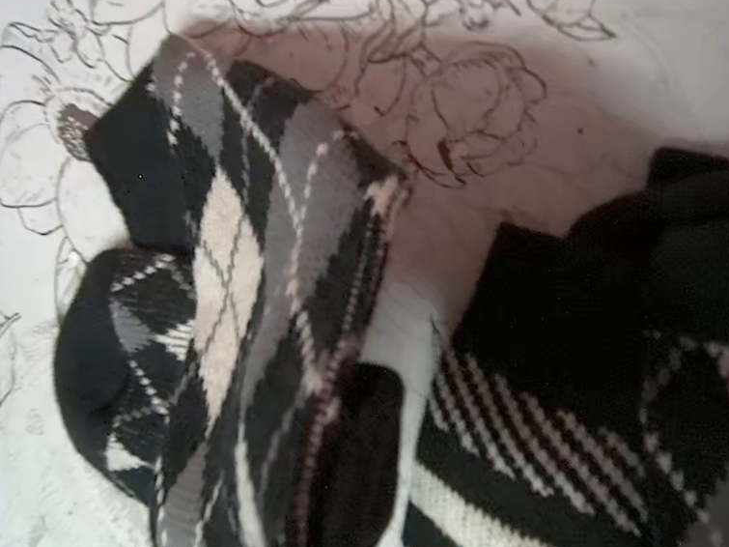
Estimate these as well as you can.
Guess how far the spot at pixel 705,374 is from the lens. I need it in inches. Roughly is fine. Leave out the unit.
4
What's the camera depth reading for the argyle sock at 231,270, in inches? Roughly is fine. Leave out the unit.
5
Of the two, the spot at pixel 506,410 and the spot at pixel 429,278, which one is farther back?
spot at pixel 429,278
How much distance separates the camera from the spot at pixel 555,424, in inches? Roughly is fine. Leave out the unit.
5
